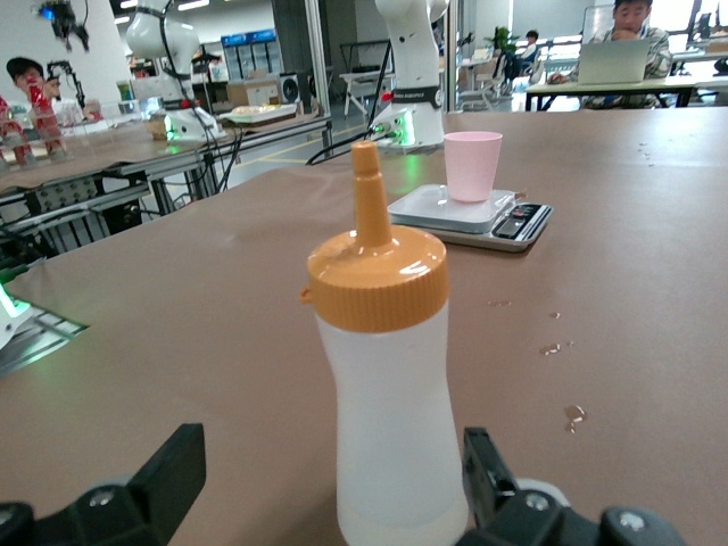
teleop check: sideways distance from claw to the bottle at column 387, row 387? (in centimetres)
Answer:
It's 1.8 centimetres to the right.
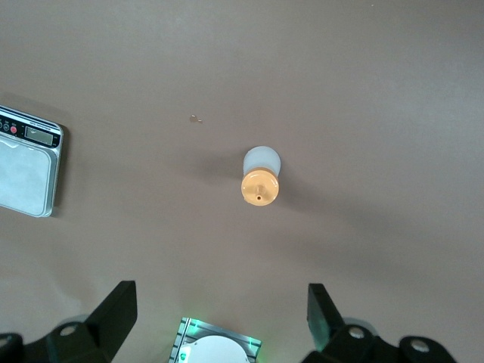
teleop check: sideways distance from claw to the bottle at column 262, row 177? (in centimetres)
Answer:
It's 3.8 centimetres to the right.
